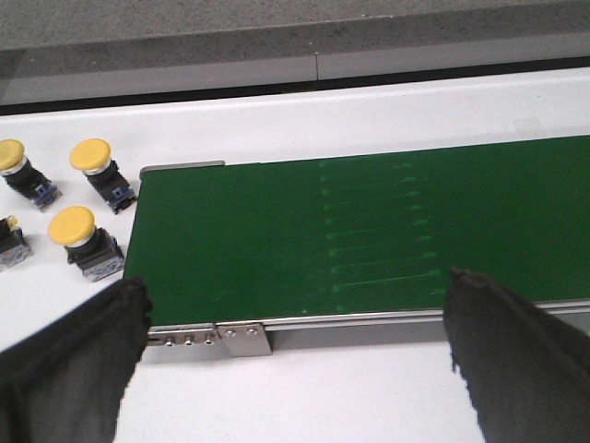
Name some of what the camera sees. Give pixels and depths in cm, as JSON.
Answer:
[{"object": "green belt", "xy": [350, 232], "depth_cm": 36.2}]

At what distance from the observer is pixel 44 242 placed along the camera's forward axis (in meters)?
0.457

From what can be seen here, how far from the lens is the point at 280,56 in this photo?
51.7cm

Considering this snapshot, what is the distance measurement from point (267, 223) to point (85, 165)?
0.181 m

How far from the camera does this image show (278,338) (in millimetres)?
384

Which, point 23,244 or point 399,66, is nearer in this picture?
point 23,244

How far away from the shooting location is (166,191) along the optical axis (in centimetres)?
40.0

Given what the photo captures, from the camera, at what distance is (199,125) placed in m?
0.540

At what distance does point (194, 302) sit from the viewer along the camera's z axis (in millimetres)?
336

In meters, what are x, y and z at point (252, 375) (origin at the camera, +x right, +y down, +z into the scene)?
(-0.036, 0.141, 0.369)

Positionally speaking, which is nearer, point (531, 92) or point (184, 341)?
point (184, 341)

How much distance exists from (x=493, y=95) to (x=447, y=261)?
28.5 centimetres

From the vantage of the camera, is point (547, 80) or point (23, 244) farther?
point (547, 80)

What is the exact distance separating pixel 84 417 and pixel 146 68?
0.502 metres

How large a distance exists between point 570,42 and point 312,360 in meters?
0.463

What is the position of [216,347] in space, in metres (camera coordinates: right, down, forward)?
(-0.068, 0.124, 0.384)

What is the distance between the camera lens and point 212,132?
0.532 metres

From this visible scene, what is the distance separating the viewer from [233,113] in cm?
54.8
